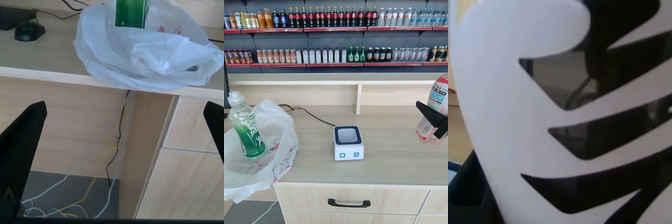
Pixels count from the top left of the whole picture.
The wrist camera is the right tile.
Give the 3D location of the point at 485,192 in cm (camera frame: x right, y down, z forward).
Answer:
(-2.1, 2.3, 8.5)

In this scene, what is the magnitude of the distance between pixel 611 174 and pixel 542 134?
16 mm

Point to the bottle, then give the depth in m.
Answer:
[623, 117], 0.055 m

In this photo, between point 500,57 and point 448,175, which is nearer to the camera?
point 500,57

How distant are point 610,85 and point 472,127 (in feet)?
0.11

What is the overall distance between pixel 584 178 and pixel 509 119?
1.9cm

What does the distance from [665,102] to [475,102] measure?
0.122ft

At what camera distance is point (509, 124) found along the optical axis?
6.1cm

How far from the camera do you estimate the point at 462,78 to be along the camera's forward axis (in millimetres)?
64

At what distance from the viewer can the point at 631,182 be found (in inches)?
2.40

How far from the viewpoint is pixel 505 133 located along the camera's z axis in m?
0.06

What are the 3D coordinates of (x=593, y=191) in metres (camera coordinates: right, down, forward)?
(0.007, 0.017, 0.063)

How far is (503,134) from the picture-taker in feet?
0.21

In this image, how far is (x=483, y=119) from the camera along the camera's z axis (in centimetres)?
6.5

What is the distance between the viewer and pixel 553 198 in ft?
0.22

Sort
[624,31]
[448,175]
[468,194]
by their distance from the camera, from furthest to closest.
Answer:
1. [448,175]
2. [468,194]
3. [624,31]

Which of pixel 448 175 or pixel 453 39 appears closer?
pixel 453 39

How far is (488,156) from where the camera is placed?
70 mm
